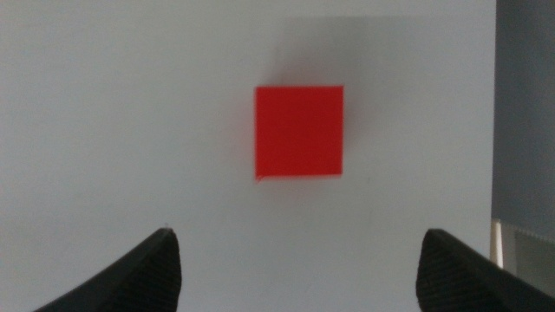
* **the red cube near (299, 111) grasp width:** 1.9 inches.
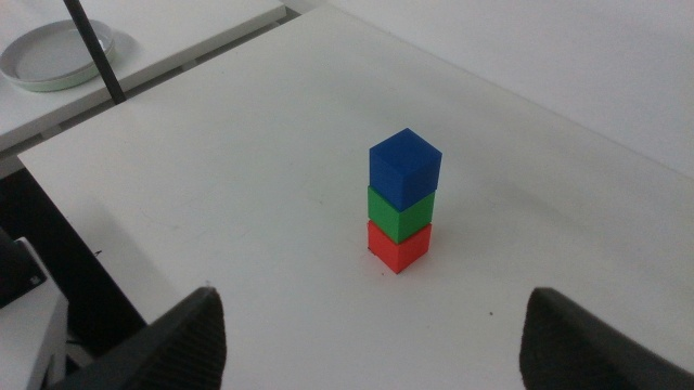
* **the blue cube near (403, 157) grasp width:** 2.8 inches.
